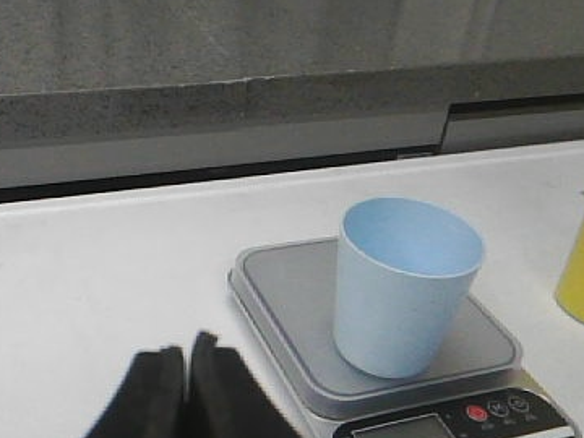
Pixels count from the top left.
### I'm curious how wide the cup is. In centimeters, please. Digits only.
6.5

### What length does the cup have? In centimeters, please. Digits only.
10.1

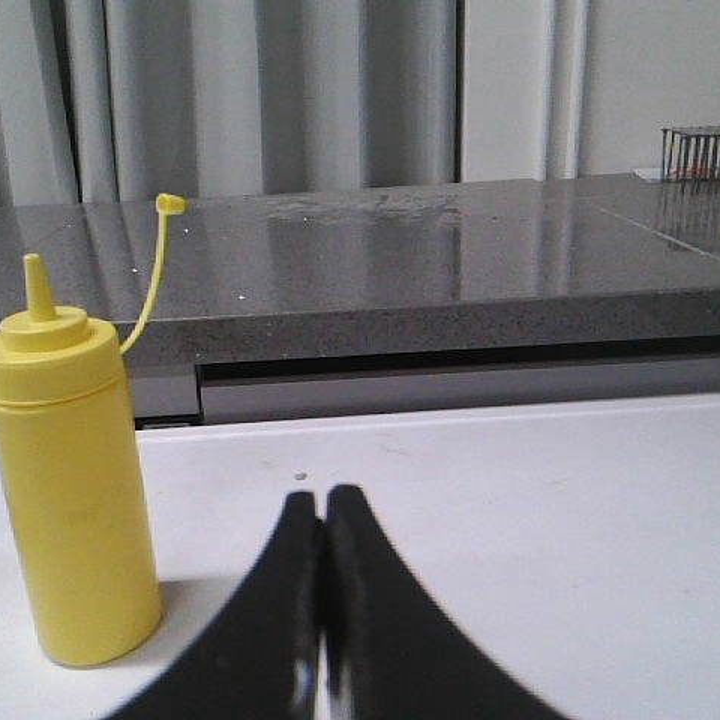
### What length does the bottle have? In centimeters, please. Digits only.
20.1

